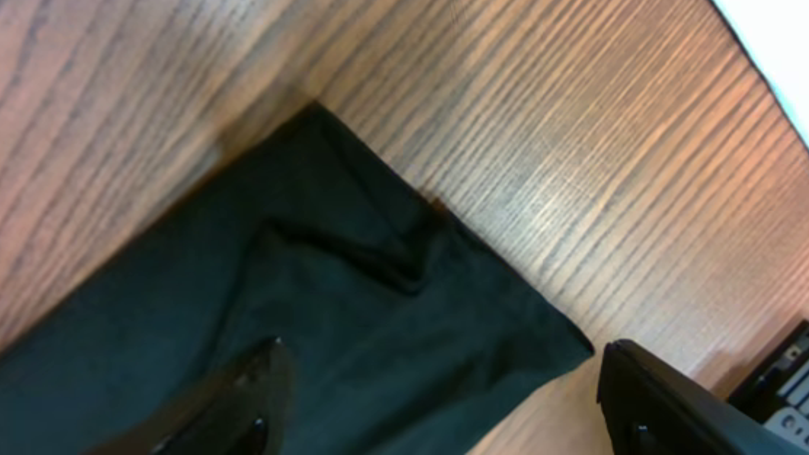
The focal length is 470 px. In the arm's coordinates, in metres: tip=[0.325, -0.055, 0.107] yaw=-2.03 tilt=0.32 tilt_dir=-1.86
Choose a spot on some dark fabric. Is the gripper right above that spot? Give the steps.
Dark fabric: at (306, 253)
Spot straight below the gripper: (363, 182)
Error right in the picture: about -0.026 m
Error up in the picture: about -0.027 m
Picture right, in the arm's axes = (cos(yaw), sin(yaw)) = (cos(-2.03), sin(-2.03)) = (-0.443, -0.896)
Picture up, in the arm's axes = (-sin(yaw), cos(yaw)) = (0.896, -0.443)
Move = error right * picture right + error up * picture up = -0.026 * (-0.443, -0.896) + (-0.027) * (0.896, -0.443) = (-0.013, 0.035) m
Target = tip + move = (0.325, -0.055) + (-0.013, 0.035) = (0.312, -0.020) m
Length of the move = sqrt((-0.013)^2 + 0.035^2) = 0.037 m
Lined up (within 0.02 m)? 0.037 >= 0.02, so no
